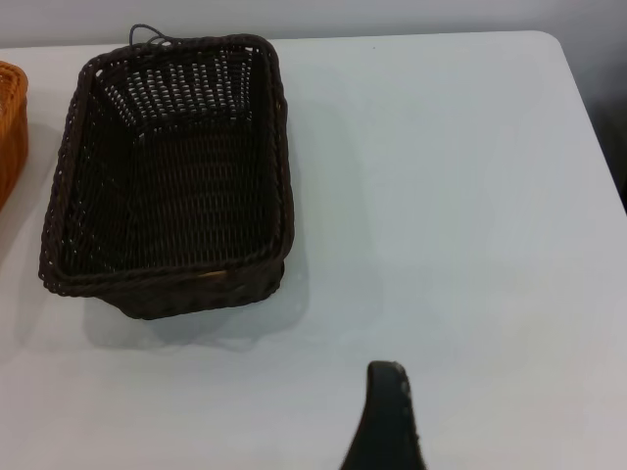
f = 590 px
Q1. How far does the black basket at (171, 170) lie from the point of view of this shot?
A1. 62.0 cm

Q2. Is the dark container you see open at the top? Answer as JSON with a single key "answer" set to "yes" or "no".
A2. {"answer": "yes"}

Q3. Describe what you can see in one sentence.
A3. An empty dark woven basket sits on a white table, with part of an orange-brown basket at the left edge and a black gripper tip at the bottom.

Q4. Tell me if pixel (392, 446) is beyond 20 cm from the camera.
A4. No

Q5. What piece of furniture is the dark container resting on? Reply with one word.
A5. Table

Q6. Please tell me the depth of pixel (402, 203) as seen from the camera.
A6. 59.0 cm

